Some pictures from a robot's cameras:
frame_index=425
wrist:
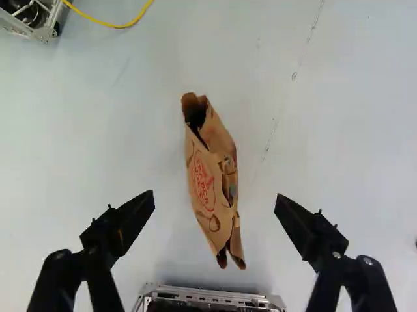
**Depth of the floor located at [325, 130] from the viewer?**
62.7 centimetres

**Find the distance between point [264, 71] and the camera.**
61.6 centimetres

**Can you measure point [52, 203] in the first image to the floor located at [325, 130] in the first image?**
119.3 centimetres

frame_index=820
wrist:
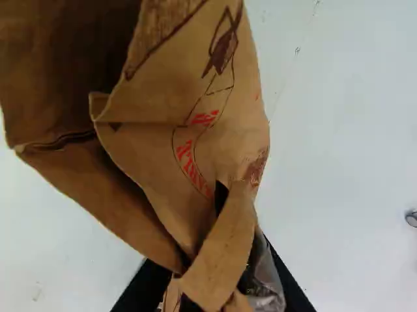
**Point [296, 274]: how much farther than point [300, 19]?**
11.9 centimetres

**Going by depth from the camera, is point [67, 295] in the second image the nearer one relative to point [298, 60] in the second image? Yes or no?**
no

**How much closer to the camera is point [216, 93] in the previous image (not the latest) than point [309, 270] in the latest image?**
10.8 centimetres

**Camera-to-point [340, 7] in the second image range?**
60.4 centimetres

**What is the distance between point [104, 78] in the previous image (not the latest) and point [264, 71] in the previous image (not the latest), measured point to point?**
64.7 centimetres

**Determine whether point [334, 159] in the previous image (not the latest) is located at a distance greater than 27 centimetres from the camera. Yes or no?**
yes

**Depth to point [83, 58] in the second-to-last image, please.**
61.6 centimetres

